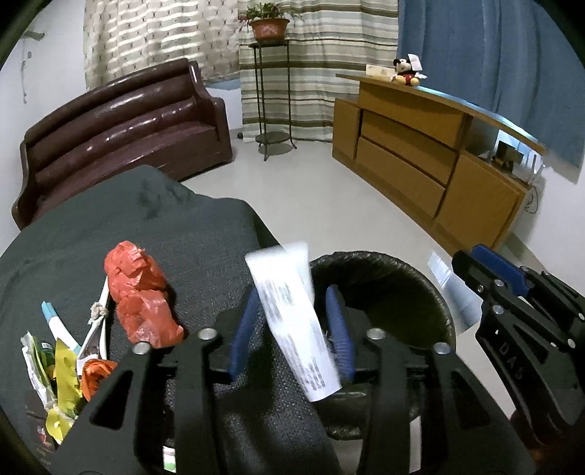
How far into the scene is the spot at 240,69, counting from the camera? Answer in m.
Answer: Somewhere near 1.58 m.
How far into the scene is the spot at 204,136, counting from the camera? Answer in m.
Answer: Somewhere near 1.40 m.
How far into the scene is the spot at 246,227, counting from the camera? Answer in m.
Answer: Somewhere near 0.21 m.
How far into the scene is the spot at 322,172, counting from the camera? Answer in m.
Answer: Somewhere near 1.49 m.
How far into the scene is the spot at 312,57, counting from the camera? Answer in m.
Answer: Somewhere near 1.38 m.
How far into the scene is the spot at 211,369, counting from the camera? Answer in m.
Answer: Somewhere near 0.06 m.
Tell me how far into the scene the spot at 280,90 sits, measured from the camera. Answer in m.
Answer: Roughly 1.58 m from the viewpoint.
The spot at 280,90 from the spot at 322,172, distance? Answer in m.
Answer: 0.83 m or so.
